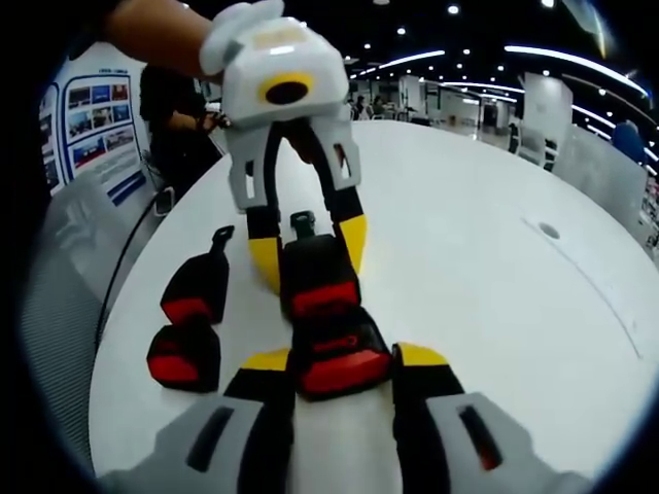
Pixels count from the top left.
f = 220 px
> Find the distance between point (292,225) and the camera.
9.7 in
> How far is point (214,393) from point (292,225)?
7.5 in
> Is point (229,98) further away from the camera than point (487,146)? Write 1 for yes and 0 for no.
0
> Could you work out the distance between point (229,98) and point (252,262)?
6.0 in
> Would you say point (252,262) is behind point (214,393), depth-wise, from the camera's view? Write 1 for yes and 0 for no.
1
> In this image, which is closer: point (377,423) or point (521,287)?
point (377,423)
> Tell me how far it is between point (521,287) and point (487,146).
35.5 in
